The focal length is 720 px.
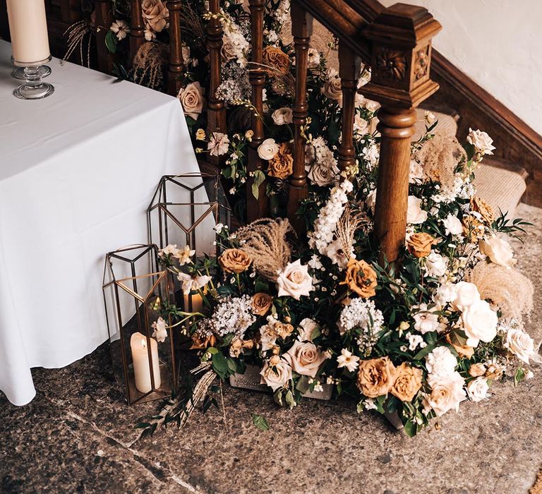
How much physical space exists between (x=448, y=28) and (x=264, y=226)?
4.68 ft

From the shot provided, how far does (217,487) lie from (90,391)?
50 cm

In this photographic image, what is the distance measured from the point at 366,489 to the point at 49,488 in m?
0.79

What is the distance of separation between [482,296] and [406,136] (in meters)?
0.53

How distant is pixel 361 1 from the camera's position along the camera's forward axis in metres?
2.79

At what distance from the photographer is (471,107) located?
2.99 meters

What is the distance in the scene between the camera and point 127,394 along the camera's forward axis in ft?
6.59

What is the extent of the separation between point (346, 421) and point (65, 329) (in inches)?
31.6

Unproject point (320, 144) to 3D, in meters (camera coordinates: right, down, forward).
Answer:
(0.14, -0.29, 2.02)

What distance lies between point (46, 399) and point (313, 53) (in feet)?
4.17

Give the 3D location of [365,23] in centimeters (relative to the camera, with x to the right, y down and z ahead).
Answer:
(23, -53, 172)

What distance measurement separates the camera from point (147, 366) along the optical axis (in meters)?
1.98

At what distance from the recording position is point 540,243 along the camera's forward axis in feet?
9.07

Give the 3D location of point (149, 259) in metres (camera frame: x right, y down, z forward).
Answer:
(-0.34, 0.03, 2.03)

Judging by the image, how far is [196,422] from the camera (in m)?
1.98

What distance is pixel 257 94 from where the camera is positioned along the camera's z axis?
201 cm

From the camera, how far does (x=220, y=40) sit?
6.66 feet

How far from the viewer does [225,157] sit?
87.0 inches
